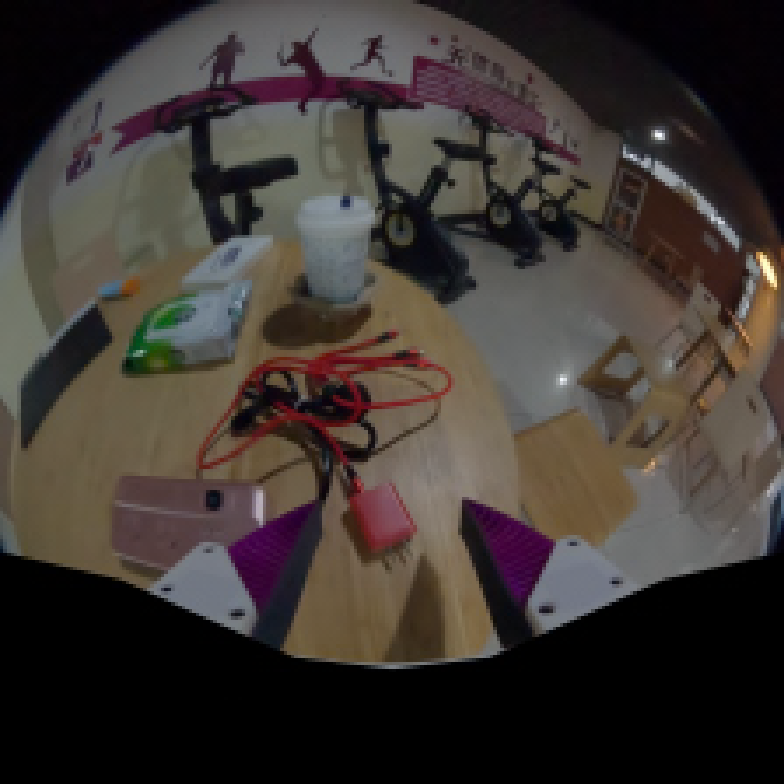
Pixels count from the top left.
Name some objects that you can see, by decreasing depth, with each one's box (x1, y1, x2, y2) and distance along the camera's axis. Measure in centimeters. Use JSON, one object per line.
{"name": "black exercise bike", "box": [434, 105, 542, 270], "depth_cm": 238.7}
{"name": "black exercise bike", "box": [340, 80, 476, 304], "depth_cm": 174.4}
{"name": "white box", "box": [182, 234, 273, 294], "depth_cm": 43.6}
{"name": "cup coaster", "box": [290, 273, 378, 318], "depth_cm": 34.9}
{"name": "red cable", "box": [196, 329, 455, 494], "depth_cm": 33.5}
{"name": "green wet wipes pack", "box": [122, 280, 252, 374], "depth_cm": 30.1}
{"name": "white plastic cup", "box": [298, 196, 374, 304], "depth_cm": 28.1}
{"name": "black cable", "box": [231, 371, 378, 504], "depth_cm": 27.0}
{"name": "red charger", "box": [350, 483, 416, 553], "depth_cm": 21.0}
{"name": "pink smartphone", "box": [112, 476, 266, 570], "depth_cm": 17.0}

